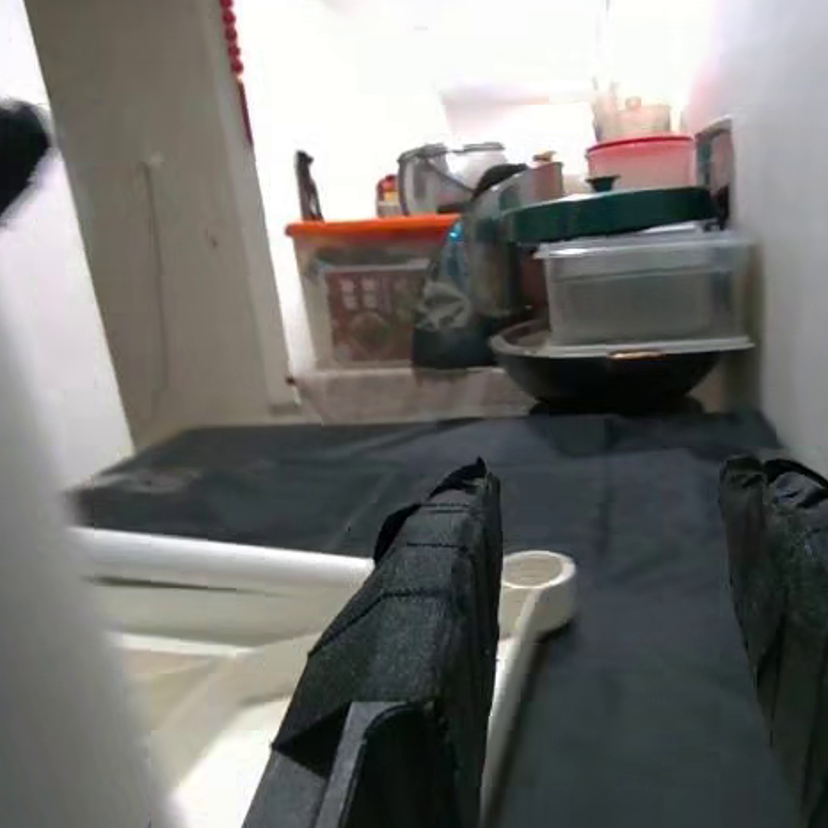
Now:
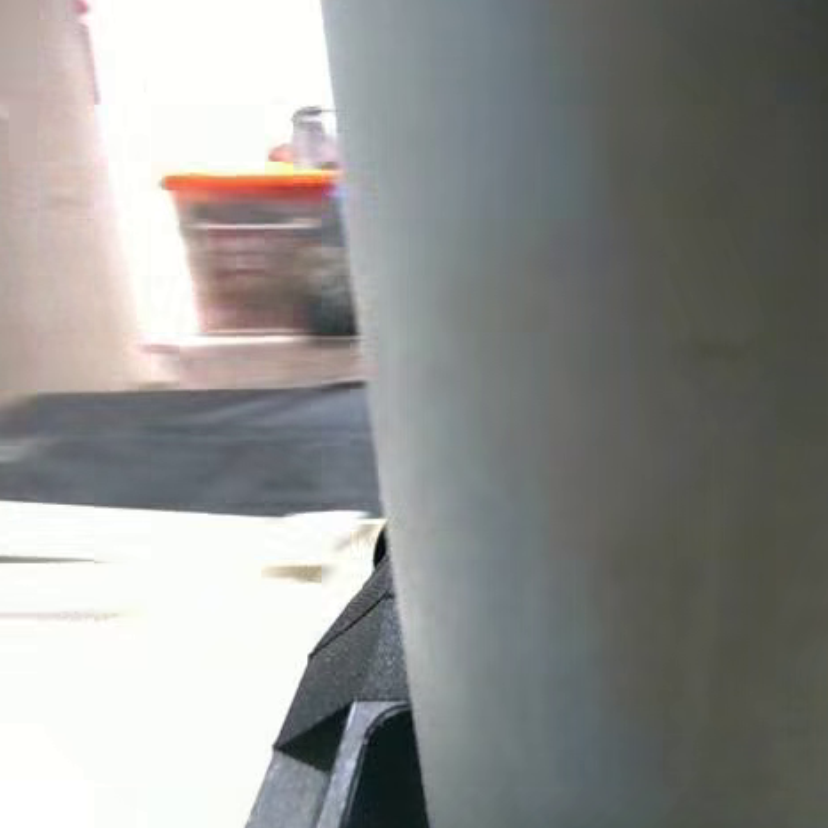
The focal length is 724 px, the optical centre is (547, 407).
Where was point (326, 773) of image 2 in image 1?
on the gripper
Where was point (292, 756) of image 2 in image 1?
on the gripper
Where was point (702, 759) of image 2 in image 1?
out of view
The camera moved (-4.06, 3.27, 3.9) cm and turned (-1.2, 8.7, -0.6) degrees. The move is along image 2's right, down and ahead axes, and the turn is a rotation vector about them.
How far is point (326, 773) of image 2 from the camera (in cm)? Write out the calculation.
Same point in image 1: it moves with the camera, so can't triangulate
Depth by eye ≈ 6.3 cm
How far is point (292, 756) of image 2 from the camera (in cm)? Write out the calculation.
Same point in image 1: it moves with the camera, so can't triangulate
Depth by eye ≈ 6.4 cm
